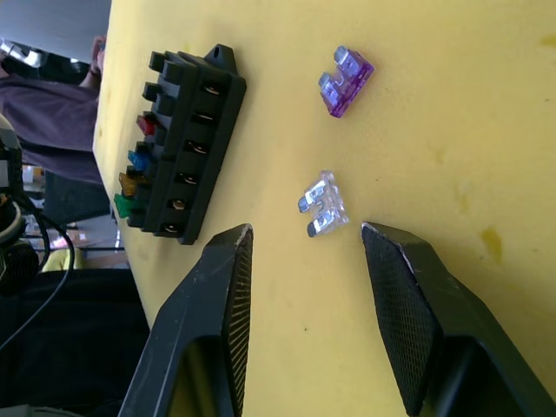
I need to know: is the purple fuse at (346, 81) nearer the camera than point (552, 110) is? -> no
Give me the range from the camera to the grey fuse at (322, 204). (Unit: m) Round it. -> 0.11 m
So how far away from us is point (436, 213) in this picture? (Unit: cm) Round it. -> 9 cm
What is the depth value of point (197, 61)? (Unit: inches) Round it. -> 6 in
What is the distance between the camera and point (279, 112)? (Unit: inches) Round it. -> 6 in
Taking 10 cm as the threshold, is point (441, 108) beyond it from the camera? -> no
